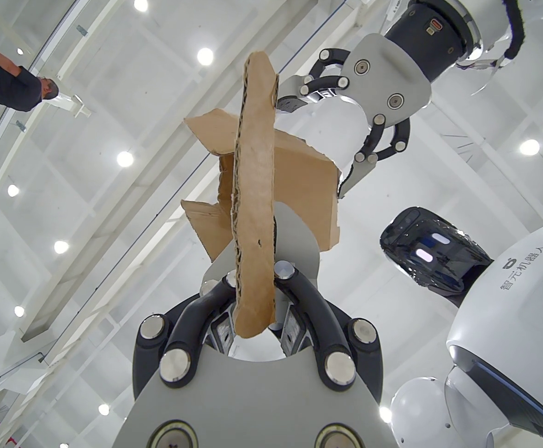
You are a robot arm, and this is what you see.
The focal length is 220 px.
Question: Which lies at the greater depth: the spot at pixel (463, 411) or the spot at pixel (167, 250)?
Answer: My answer is the spot at pixel (167, 250).

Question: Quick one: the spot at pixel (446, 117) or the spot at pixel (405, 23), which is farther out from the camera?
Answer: The spot at pixel (446, 117) is the farther one.

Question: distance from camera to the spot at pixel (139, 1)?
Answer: Maybe 3.08 metres.

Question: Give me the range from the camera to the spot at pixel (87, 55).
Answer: Looks like 3.33 metres.

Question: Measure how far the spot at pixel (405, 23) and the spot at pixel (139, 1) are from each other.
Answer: About 4.98 metres apart.

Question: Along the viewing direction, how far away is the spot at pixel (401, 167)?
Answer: 3.41 metres or so.

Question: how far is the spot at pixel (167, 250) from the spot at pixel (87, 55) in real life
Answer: Close to 3.71 metres.

